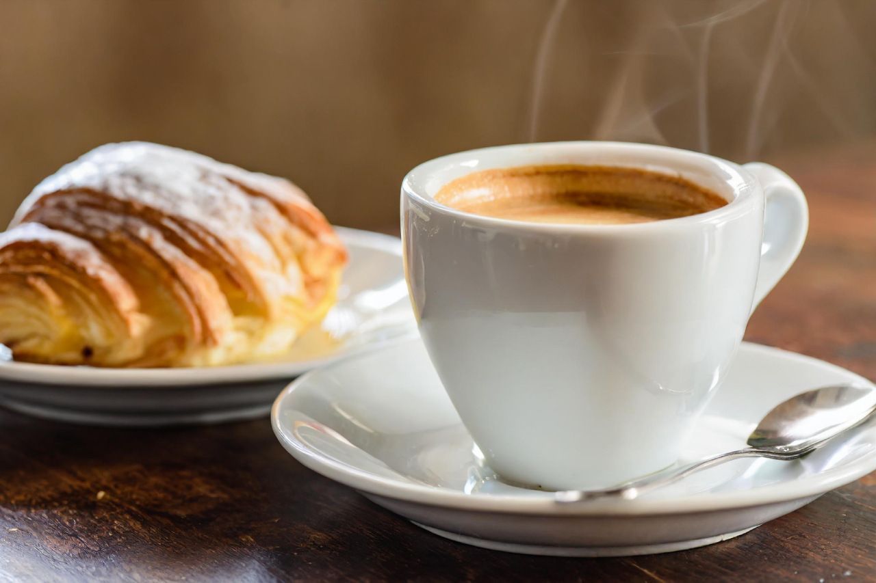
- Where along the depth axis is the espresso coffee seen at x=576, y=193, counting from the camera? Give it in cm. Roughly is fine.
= 35
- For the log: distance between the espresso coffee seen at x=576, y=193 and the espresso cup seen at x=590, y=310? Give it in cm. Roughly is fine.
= 7
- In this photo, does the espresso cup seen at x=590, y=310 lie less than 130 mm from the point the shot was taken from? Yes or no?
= No.
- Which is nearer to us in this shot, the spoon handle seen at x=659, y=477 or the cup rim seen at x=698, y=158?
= spoon handle
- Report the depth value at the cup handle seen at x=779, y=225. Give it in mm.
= 335
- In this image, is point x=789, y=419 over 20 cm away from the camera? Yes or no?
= Yes.
